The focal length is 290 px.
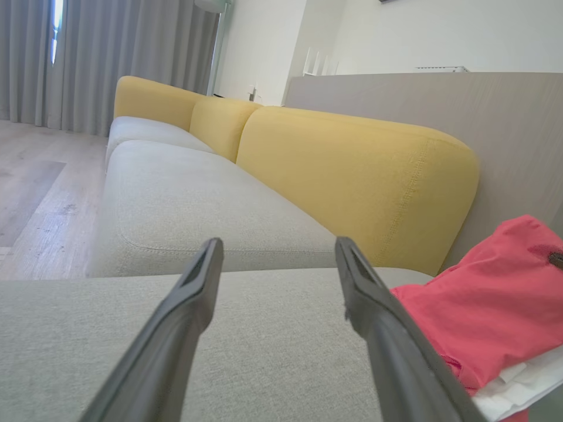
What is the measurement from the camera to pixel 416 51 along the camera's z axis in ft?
4.416

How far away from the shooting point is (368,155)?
2.596 ft

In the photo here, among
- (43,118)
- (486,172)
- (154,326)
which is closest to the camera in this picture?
(154,326)

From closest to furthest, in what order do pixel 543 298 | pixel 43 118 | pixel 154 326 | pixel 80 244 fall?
1. pixel 154 326
2. pixel 543 298
3. pixel 80 244
4. pixel 43 118

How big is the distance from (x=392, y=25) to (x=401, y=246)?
51.40 inches

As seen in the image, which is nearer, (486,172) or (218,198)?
(218,198)

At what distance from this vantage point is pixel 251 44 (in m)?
2.355

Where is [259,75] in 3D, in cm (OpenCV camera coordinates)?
(-16.5, -100.4, 215.6)

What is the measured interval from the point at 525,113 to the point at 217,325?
926 millimetres

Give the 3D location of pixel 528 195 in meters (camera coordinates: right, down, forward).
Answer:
(0.634, -0.040, 0.729)

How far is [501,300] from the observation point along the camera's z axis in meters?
0.285

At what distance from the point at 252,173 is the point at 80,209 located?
2.645 ft

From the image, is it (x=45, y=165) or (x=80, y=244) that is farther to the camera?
(x=45, y=165)

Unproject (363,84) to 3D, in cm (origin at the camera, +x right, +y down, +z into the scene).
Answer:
(35.3, -54.5, 125.4)

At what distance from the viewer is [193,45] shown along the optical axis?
3.149 m

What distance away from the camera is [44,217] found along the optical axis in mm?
1117

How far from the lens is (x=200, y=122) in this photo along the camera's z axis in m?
2.260

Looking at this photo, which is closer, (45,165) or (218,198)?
(218,198)

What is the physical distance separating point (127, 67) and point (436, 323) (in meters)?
3.546

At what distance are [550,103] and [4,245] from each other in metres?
1.632

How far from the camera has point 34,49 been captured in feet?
8.370

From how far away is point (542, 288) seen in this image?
27.6cm

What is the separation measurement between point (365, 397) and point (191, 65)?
3627mm
